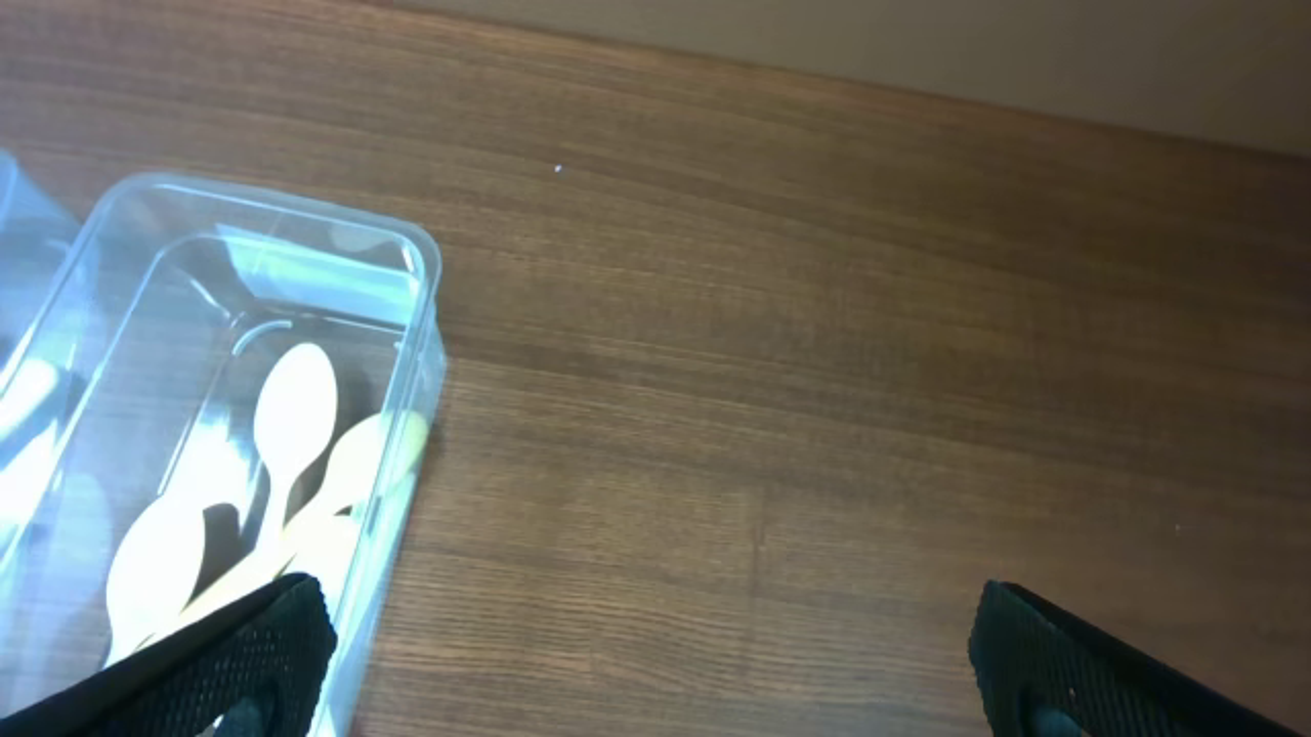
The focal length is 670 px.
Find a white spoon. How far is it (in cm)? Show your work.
Position in the image: (298, 396)
Edges: (257, 447), (324, 447)
Span in pixels = 324 − 257 = 67 px
True span ≈ 3.2 cm
Distance from the camera = focal length × true span / span in pixels = 670 × 3.2 / 67 = 32.0 cm
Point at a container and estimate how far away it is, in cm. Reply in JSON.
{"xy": [242, 273], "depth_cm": 31.5}
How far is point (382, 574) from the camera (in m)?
0.310
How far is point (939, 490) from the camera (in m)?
0.365
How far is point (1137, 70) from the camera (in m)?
0.433
